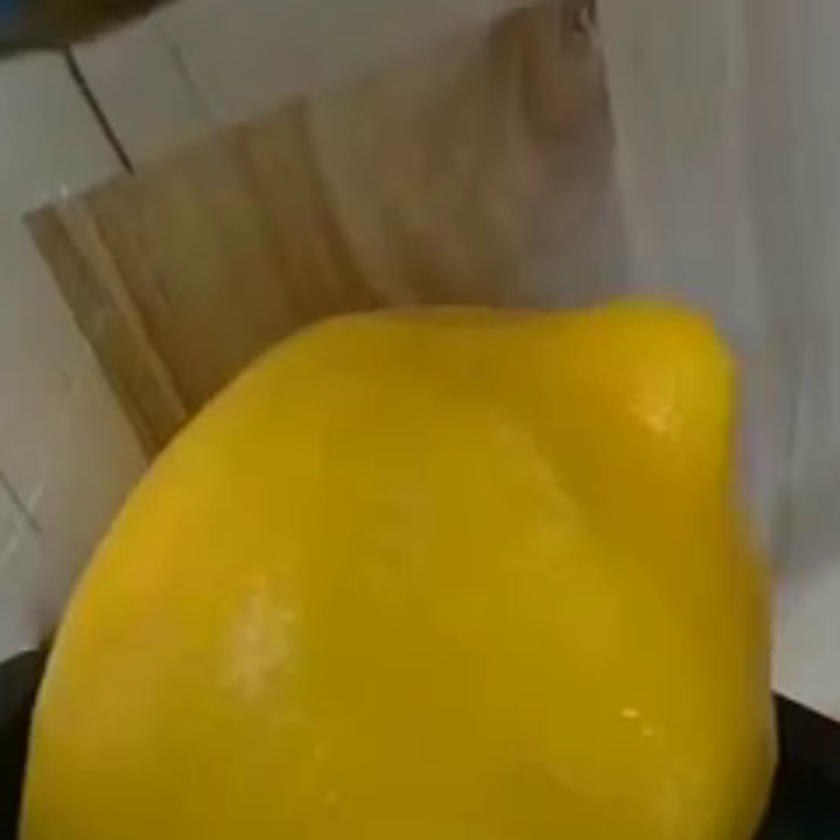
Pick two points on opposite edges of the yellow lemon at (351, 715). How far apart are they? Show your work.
Physical size ≈ 4.8 cm
Endpoints: (40, 715), (768, 715)
Apparent size = 768 - 40 = 728 px
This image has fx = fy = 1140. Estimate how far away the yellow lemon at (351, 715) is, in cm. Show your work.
Depth = focal length × physical size / apparent size = 1140 × 4.8 / 728 = 7.5 cm
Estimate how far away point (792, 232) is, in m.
0.096
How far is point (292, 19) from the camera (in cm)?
7.6
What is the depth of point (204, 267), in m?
0.086
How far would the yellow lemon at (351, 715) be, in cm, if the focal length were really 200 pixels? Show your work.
Depth = focal length × physical size / apparent size = 200 × 4.8 / 728 = 1.3 cm
